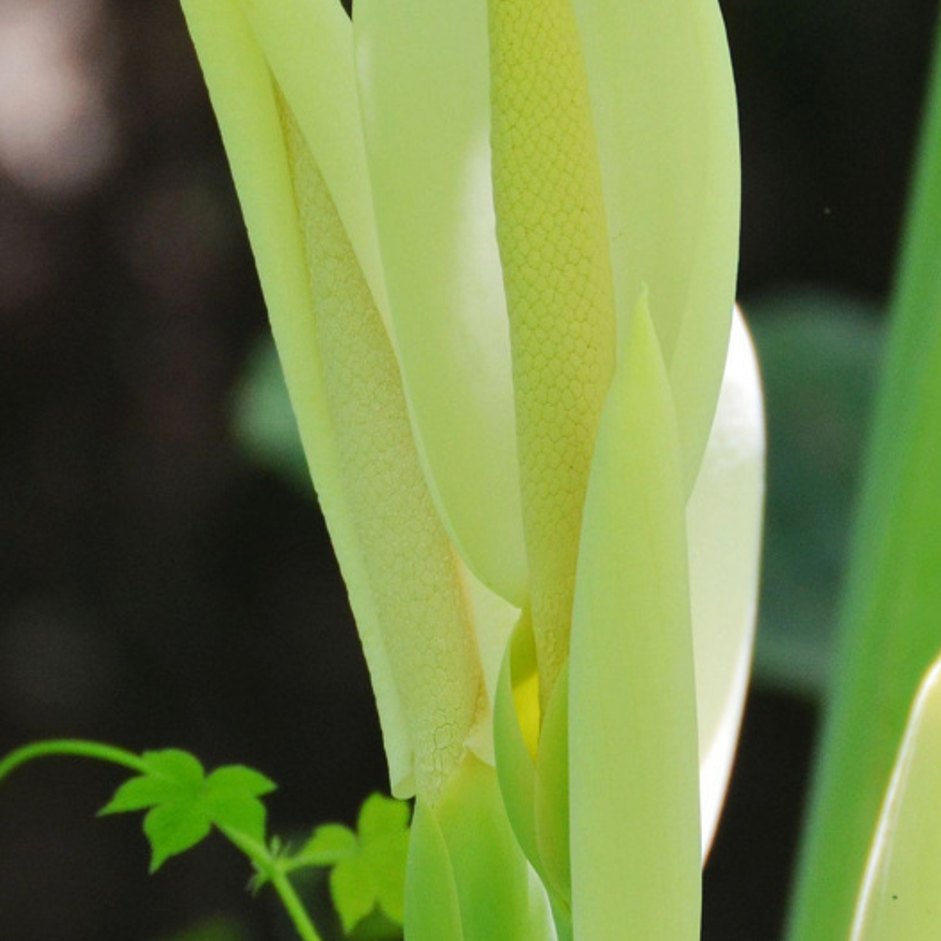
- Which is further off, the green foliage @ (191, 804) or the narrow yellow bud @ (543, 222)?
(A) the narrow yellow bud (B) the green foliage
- (B) the green foliage
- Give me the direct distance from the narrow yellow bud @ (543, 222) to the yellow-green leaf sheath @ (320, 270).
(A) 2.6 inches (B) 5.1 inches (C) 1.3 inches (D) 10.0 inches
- (C) 1.3 inches
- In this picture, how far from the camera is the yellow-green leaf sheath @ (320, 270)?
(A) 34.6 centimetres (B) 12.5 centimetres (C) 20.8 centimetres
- (A) 34.6 centimetres
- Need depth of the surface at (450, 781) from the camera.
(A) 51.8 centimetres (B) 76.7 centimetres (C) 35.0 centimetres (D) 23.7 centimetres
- (C) 35.0 centimetres
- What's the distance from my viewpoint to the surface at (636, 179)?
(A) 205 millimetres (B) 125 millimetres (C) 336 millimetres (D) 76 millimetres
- (C) 336 millimetres
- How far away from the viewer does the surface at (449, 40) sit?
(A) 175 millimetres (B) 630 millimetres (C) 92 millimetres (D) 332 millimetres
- (D) 332 millimetres
